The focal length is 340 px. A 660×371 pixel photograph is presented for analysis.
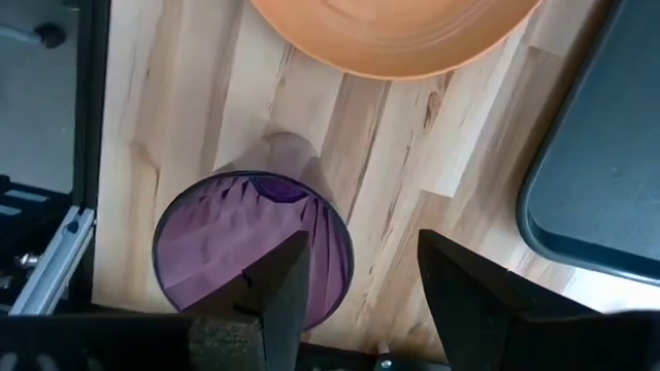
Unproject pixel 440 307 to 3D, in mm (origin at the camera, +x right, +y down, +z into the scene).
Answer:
(28, 32, 88)

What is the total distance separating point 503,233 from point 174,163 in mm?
325

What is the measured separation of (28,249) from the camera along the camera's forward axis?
1.010 ft

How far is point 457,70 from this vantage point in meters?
0.28

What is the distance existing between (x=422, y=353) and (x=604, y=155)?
0.28m

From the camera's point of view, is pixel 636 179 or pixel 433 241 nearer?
pixel 433 241

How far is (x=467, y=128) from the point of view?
300 millimetres

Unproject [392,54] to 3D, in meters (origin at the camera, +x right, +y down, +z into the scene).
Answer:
(0.043, -0.102, 0.258)

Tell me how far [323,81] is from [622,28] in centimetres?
25.3

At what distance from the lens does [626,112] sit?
30.1cm

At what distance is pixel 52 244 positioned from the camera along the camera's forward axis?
11.37 inches

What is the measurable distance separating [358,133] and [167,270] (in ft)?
0.63

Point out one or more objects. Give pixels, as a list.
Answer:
- purple cup (253,242)

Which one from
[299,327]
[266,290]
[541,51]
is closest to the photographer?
[266,290]

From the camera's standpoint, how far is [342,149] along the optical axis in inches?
11.87

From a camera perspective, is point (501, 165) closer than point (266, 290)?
No

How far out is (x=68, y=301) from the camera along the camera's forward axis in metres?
0.33

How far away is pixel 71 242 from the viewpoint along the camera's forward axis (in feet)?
0.97
